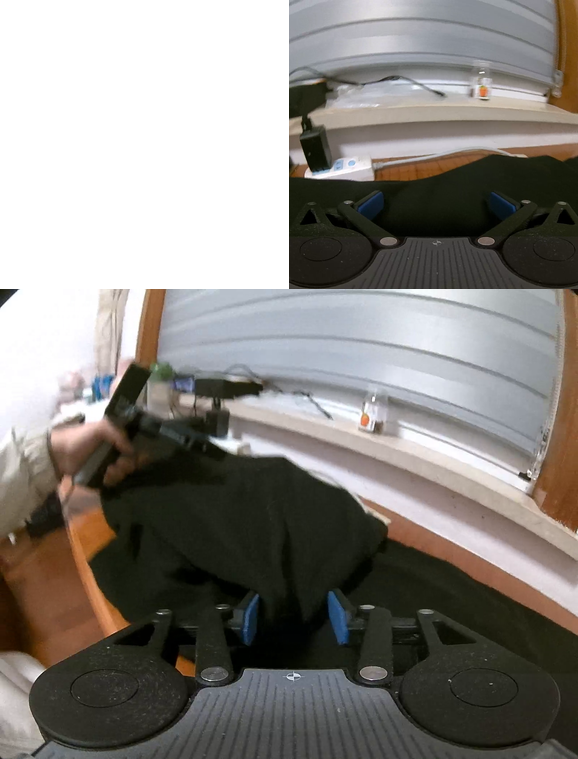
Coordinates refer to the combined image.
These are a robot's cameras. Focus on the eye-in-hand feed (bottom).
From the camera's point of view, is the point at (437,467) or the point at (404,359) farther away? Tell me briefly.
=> I'd go with the point at (404,359).
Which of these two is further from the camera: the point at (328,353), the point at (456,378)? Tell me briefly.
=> The point at (328,353) is the farther one.
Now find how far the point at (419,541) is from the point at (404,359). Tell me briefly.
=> ~330 mm
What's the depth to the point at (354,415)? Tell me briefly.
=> Close to 506 mm.
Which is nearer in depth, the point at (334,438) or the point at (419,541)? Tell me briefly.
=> It's the point at (419,541).
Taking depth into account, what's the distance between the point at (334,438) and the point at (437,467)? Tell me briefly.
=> roughly 173 mm
